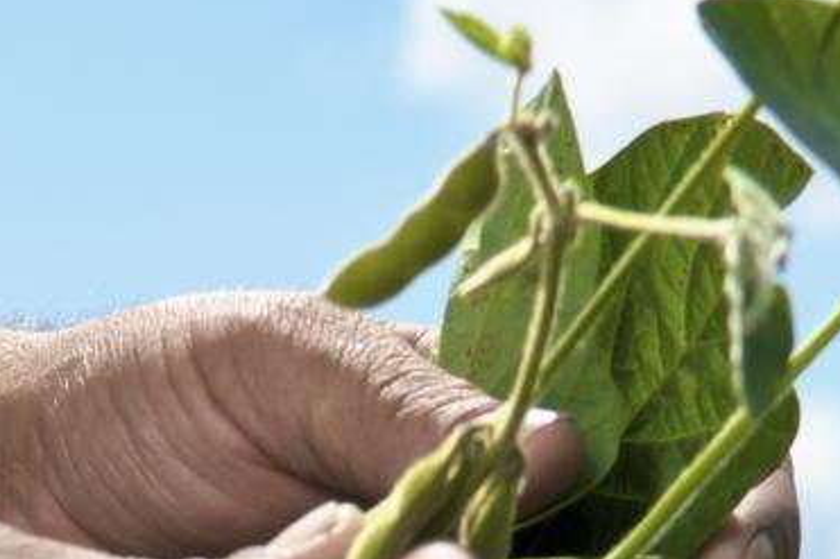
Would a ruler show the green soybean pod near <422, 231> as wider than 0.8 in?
no

